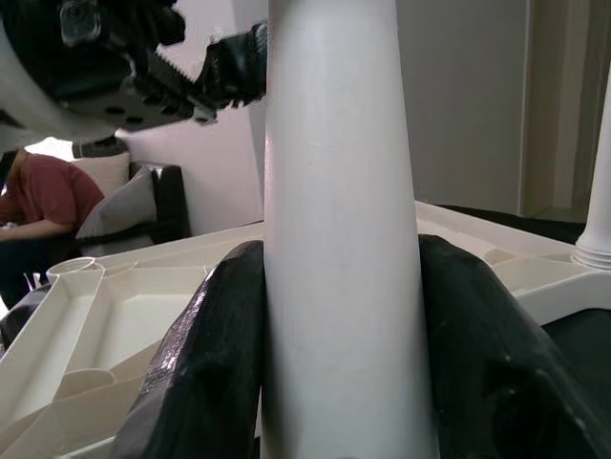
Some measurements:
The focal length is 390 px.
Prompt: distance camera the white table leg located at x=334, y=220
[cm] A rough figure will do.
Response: 7

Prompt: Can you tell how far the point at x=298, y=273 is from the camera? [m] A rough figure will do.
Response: 0.07

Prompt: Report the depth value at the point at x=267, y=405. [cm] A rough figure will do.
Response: 7

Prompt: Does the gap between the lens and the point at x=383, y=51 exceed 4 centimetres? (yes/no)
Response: Yes.

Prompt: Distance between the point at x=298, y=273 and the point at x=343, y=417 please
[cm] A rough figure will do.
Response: 3

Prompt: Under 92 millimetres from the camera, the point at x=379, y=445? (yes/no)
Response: Yes.

